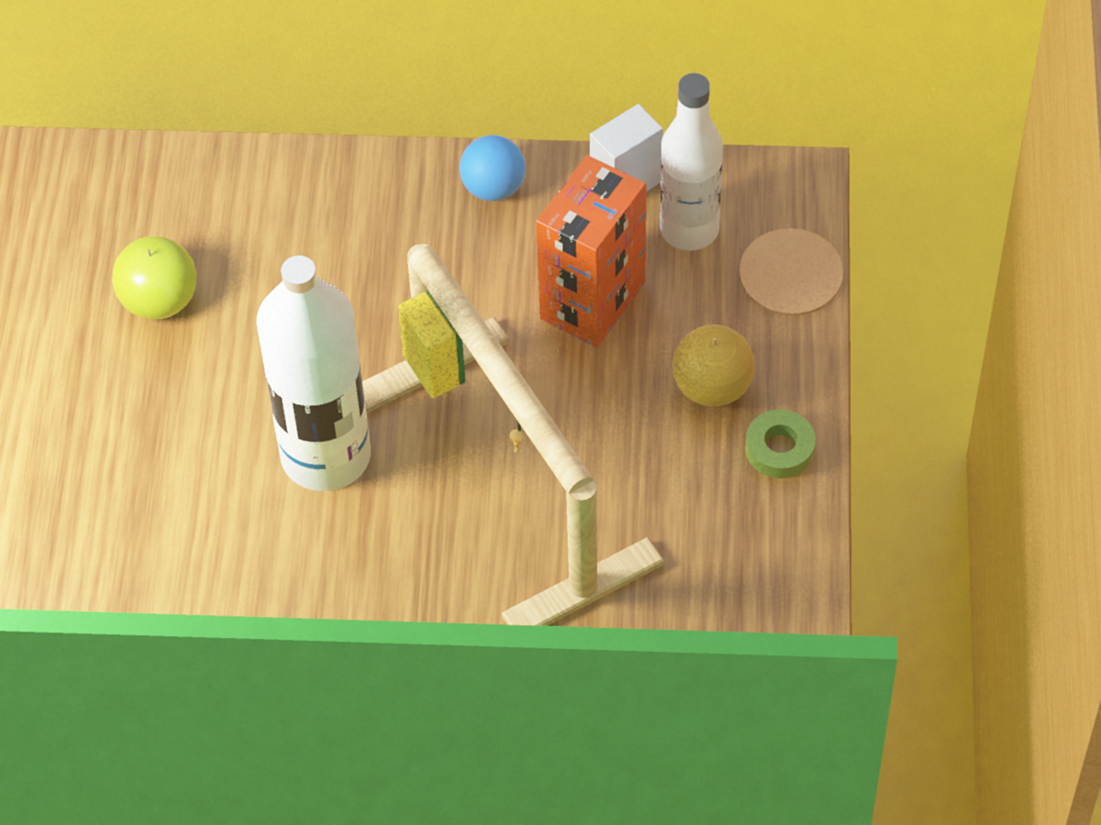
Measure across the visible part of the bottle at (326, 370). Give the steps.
Real size ≈ 8.6 cm
Endpoints: (267, 380), (360, 365)
Apparent size = √((360 − 267)² + (380 − 365)²) = 94 px
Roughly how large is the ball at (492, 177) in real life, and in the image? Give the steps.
Real size ≈ 6.5 cm
Endpoints: (492, 135), (492, 200)
Apparent size = 200 − 135 = 65 px
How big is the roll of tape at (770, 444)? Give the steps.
Real size ≈ 6.5 cm
Endpoints: (746, 444), (814, 444)
Apparent size = 814 − 746 = 68 px
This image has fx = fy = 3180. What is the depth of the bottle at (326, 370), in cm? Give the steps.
Distance from the camera = focal length × real size / apparent size = 3180 × 8.6 / 94 = 290.9 cm
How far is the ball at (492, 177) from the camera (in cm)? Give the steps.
Distance from the camera = focal length × real size / apparent size = 3180 × 6.5 / 65 = 318.0 cm
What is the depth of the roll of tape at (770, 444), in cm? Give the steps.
Distance from the camera = focal length × real size / apparent size = 3180 × 6.5 / 68 = 304.0 cm
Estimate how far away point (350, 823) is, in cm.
281.1
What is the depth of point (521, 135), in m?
4.061
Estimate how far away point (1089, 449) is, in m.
2.660
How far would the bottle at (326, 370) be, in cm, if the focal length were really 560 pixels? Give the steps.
Distance from the camera = focal length × real size / apparent size = 560 × 8.6 / 94 = 51.2 cm
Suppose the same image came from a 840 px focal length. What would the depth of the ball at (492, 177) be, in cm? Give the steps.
Distance from the camera = focal length × real size / apparent size = 840 × 6.5 / 65 = 84.0 cm
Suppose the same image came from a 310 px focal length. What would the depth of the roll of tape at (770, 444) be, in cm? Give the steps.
Distance from the camera = focal length × real size / apparent size = 310 × 6.5 / 68 = 29.6 cm
